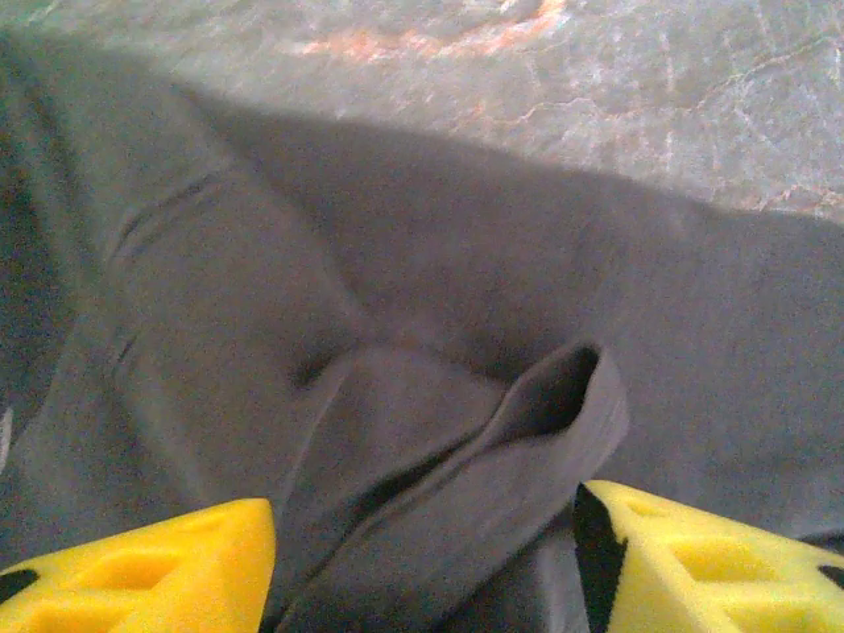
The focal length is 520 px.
How far away along the pointing direction is the shirt seen at [397, 264] from the gripper fingertips? In inches, please. No need to be exact.
roughly 4 inches
